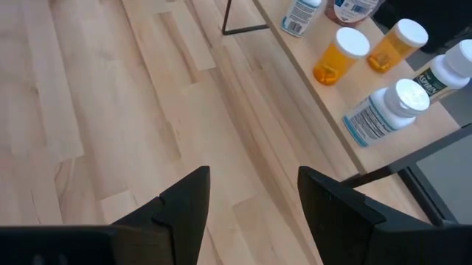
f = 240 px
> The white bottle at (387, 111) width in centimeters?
roughly 4.7 centimetres
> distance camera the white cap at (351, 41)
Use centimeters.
roughly 28.7 centimetres
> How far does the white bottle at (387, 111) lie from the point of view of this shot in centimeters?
roughly 25.6 centimetres
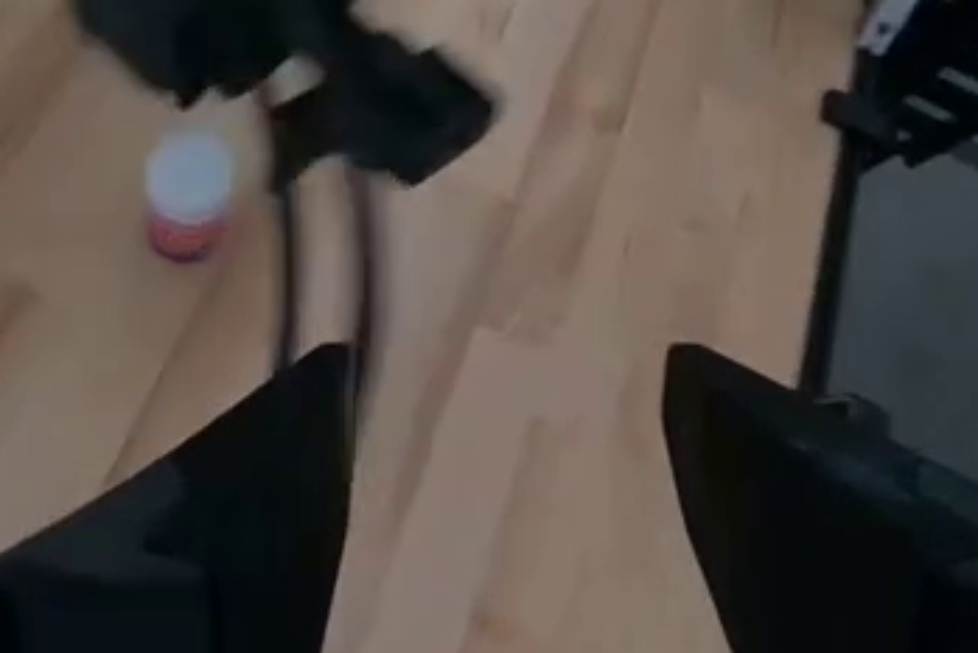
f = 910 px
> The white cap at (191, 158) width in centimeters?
roughly 3.6 centimetres
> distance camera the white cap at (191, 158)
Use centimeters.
roughly 40.2 centimetres
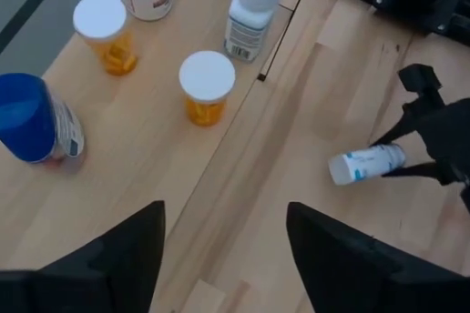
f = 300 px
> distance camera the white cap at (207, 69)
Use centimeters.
roughly 23.6 centimetres
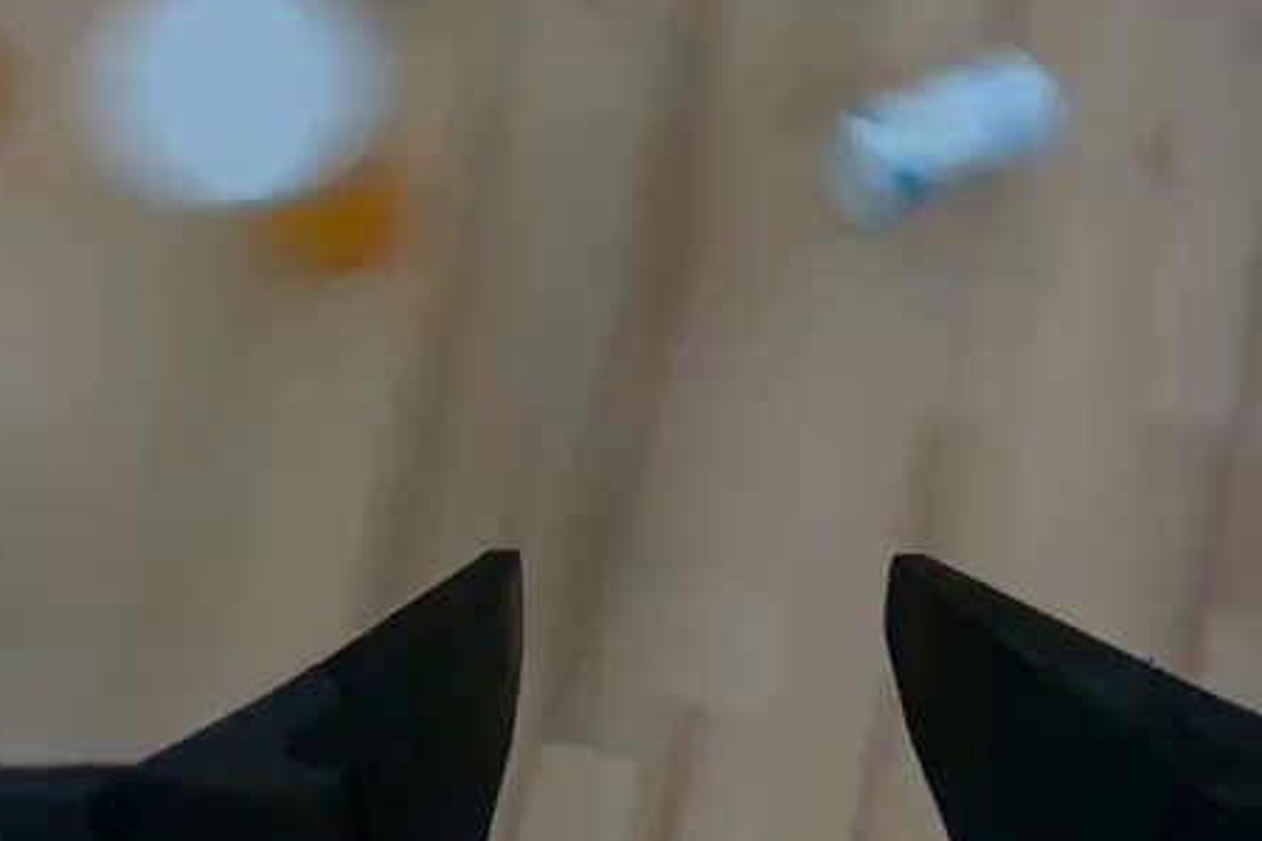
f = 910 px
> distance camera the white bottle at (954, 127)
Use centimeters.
roughly 34.2 centimetres
